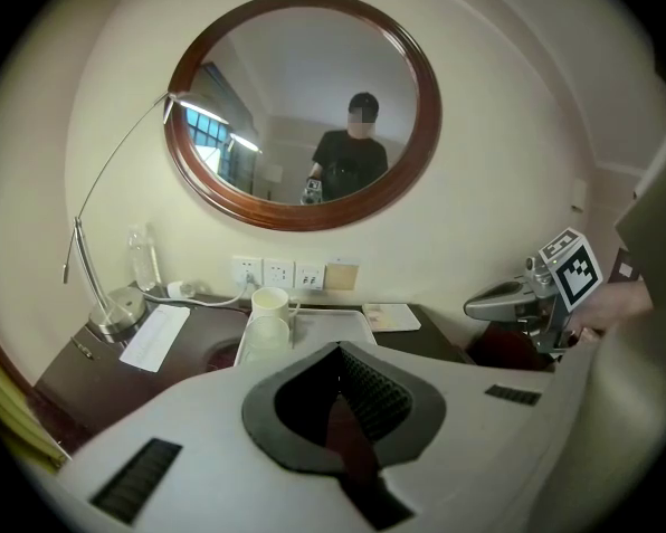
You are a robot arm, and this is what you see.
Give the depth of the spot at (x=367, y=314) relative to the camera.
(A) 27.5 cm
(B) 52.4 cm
(B) 52.4 cm

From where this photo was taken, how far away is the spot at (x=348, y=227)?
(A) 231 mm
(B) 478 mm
(B) 478 mm

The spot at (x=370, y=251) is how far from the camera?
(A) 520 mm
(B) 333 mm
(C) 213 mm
(A) 520 mm

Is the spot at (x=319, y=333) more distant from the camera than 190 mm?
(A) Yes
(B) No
(A) Yes

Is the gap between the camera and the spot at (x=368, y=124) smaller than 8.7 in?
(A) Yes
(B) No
(B) No

